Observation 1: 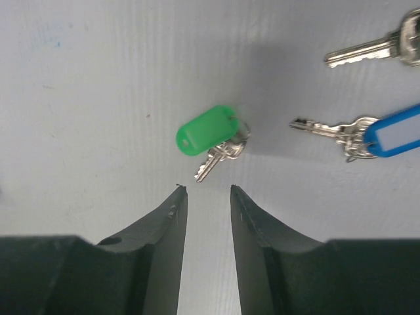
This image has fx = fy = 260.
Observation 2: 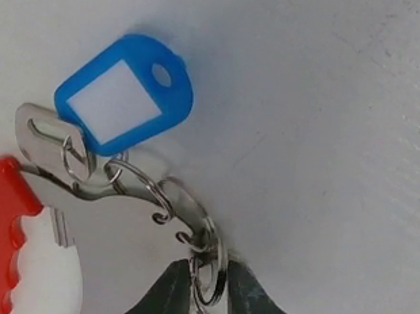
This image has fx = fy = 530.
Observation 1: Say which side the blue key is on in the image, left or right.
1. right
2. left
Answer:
1
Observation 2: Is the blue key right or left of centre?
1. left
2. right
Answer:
1
